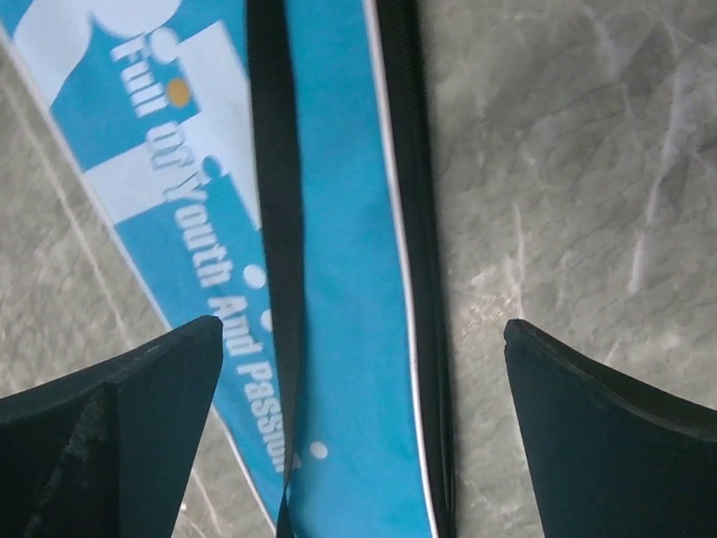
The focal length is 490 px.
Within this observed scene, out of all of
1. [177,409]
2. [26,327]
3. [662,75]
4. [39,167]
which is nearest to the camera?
[177,409]

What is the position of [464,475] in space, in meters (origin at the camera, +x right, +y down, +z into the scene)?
(0.055, 0.108, 0.251)

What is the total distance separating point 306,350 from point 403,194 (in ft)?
0.307

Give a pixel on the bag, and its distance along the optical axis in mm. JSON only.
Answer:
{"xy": [344, 168], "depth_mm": 199}

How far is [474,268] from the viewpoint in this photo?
0.206 metres

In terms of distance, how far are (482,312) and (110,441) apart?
0.520ft

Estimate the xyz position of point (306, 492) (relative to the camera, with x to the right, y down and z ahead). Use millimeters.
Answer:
(-29, 124, 271)

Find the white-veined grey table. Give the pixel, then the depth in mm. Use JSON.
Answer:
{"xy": [624, 168], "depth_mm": 173}

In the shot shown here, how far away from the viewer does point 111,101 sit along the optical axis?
220 mm

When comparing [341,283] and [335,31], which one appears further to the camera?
[341,283]

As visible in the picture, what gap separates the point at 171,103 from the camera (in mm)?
212

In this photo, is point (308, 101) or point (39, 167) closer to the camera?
point (308, 101)

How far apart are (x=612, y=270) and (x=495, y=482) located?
127mm

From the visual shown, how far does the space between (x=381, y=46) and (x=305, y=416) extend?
0.181 meters

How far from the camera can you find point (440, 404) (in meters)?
0.229

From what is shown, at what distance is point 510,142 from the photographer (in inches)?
7.20

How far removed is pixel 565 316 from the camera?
7.90 inches

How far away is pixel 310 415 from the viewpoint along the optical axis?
0.835ft

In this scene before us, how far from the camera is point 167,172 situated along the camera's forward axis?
22.4 centimetres
